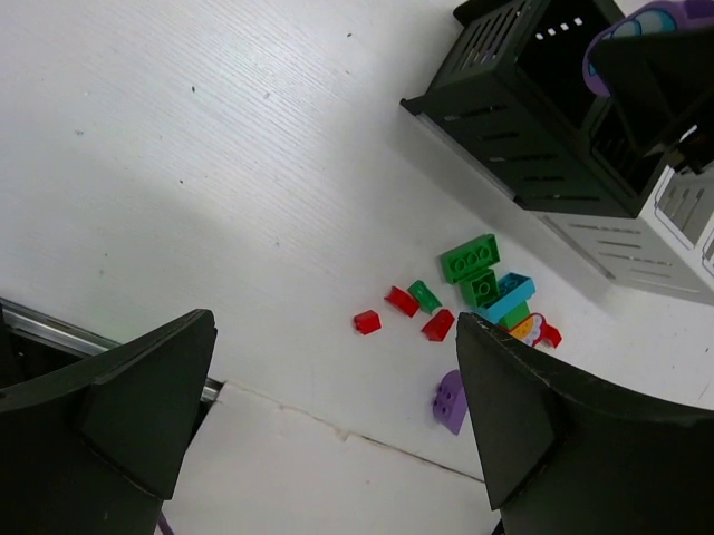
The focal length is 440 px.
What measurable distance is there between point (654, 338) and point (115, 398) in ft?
2.34

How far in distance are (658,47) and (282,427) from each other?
1.313ft

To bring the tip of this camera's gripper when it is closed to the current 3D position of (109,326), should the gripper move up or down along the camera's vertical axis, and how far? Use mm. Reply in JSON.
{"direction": "down", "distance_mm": 27}

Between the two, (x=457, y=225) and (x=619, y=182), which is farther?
(x=457, y=225)

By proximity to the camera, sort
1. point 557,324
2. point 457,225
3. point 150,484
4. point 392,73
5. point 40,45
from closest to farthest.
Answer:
point 150,484, point 40,45, point 392,73, point 457,225, point 557,324

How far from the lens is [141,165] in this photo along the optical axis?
338mm

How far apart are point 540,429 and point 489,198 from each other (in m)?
0.41

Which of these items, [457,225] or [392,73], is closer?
[392,73]

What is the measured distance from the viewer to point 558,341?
0.53 meters

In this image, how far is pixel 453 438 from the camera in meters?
0.51

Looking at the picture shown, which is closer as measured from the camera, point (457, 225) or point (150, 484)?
point (150, 484)

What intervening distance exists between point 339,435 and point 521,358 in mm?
380

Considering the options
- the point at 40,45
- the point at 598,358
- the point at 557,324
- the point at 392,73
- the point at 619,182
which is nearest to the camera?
the point at 40,45

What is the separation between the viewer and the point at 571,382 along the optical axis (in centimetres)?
8.4

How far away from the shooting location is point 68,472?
0.247ft

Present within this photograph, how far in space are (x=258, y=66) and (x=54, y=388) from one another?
334 millimetres

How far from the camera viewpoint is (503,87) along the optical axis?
29.6 centimetres

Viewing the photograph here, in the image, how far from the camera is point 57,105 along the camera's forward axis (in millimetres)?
311

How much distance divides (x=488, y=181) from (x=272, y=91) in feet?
0.77

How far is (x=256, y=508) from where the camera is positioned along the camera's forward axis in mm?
427

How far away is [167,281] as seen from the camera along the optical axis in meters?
0.36

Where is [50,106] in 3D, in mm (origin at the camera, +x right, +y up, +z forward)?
(-213, 118, 310)

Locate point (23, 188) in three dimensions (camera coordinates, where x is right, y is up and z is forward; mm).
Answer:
(-235, 60, 313)

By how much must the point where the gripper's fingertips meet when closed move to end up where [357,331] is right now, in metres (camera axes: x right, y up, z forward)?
(0.014, -0.043, 0.285)

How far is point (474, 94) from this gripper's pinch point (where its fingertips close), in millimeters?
248

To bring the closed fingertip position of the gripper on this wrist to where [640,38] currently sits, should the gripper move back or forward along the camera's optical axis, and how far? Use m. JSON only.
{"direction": "forward", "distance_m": 0.086}

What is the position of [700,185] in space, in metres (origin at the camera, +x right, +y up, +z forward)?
(0.343, 0.084, 0.423)
